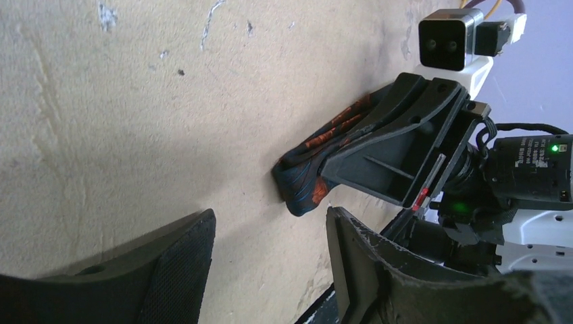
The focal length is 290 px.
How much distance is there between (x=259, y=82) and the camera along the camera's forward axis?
0.167 metres

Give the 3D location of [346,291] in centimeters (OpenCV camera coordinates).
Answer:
(2.2, 5.2, 11.8)

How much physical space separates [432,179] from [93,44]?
8.77 inches

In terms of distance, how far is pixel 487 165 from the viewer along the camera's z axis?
0.259m

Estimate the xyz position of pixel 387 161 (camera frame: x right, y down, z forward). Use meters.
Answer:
(0.073, -0.002, 0.220)

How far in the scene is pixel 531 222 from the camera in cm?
28.1

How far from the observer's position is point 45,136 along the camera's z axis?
0.093 meters

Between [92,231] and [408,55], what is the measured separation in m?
0.385

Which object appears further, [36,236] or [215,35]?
[215,35]

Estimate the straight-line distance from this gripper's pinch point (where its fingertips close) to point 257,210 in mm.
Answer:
41

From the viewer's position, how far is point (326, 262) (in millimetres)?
285

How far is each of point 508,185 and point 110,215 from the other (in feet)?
0.962

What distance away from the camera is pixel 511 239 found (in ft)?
0.984

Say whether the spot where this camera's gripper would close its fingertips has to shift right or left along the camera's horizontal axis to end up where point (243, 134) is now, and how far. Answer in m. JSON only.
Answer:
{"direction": "left", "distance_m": 0.019}

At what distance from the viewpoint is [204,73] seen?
0.137m

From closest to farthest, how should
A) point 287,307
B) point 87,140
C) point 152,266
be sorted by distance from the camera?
point 152,266, point 87,140, point 287,307

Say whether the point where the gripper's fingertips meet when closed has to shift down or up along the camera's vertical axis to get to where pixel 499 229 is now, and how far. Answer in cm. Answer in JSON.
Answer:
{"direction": "down", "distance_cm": 4.2}

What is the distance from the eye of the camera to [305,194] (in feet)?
0.629

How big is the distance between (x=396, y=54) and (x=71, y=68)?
0.327 metres

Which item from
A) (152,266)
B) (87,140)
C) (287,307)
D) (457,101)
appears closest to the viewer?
(152,266)

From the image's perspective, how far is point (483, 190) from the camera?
293mm

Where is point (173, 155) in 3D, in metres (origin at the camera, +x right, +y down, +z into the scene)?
(-0.053, -0.004, 0.132)

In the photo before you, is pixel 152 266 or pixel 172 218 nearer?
pixel 152 266

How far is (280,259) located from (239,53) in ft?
0.484

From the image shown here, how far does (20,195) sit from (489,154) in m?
0.314

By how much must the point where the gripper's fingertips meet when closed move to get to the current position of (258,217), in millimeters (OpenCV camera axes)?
(-13, 9, 41)
